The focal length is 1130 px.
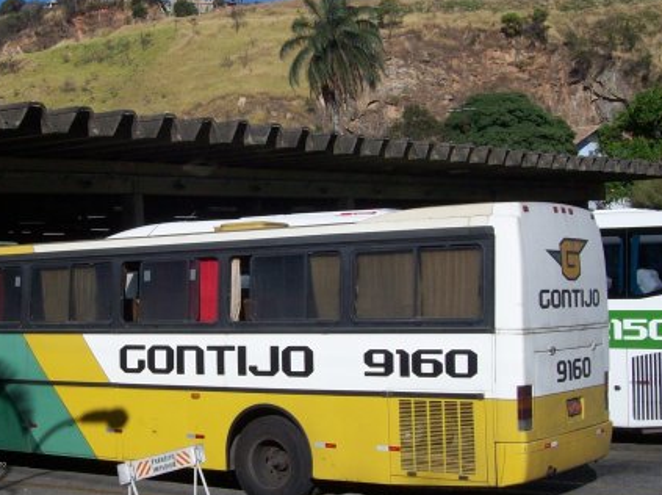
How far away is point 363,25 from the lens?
56316 millimetres

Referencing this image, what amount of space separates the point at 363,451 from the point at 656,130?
203 ft

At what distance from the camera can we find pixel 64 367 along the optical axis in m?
13.9

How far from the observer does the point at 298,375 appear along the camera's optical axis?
11.9m

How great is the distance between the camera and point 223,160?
23129mm

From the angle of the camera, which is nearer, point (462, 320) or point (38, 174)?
point (462, 320)

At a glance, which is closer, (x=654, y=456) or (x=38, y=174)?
(x=654, y=456)

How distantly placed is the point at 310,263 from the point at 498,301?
2.26 metres

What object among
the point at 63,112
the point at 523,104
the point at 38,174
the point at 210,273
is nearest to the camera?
the point at 210,273

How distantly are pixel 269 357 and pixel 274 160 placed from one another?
1183cm

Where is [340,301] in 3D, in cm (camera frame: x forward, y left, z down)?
(1171, -10, 56)

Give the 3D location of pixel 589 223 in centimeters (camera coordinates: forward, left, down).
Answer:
(1221, -274, -25)

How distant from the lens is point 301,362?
1193 centimetres

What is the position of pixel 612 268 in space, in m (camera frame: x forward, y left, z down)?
(15.80, -3.87, 0.29)

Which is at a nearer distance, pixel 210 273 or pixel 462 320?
pixel 462 320

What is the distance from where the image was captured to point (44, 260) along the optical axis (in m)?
14.2

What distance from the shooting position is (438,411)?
1088 cm

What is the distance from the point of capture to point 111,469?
15252 millimetres

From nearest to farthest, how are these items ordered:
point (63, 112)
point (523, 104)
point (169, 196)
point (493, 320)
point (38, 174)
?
point (493, 320)
point (63, 112)
point (38, 174)
point (169, 196)
point (523, 104)

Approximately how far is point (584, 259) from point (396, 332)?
219cm

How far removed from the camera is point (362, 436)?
1141 centimetres

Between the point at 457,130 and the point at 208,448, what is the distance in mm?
69432

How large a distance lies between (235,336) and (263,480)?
5.23ft
